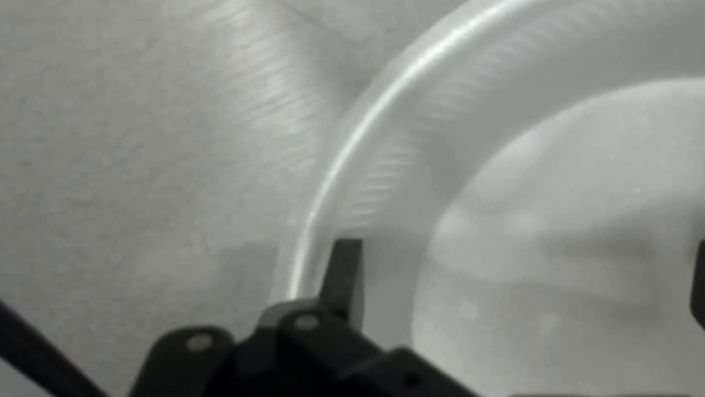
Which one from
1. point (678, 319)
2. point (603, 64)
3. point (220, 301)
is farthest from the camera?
point (220, 301)

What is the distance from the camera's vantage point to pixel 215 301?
200 mm

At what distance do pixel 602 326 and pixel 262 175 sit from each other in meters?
0.110

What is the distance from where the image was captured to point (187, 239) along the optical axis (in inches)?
7.67

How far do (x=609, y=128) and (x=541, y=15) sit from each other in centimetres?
4.0

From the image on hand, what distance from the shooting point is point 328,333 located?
0.376 ft

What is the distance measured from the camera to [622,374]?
18.1 centimetres

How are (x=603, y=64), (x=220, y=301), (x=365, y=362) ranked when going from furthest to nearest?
1. (x=220, y=301)
2. (x=603, y=64)
3. (x=365, y=362)

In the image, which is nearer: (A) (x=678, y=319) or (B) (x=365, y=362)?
(B) (x=365, y=362)

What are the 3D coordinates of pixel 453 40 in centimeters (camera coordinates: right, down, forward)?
(2.4, -3.7, 14.2)

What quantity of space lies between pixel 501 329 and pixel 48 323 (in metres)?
0.149

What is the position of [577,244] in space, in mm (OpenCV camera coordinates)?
(64, 13, 171)

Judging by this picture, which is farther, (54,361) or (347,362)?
(54,361)

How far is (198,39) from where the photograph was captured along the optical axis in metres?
0.174

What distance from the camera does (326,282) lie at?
13.5 cm

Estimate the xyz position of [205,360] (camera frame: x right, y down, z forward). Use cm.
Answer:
(-2.4, 2.7, 10.7)

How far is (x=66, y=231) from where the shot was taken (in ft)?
0.663

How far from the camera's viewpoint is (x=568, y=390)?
0.186 metres

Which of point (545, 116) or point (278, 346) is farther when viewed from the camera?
point (545, 116)

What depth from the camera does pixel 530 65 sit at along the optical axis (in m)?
0.148

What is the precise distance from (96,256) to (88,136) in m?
0.039

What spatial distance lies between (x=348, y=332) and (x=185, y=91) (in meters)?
0.097
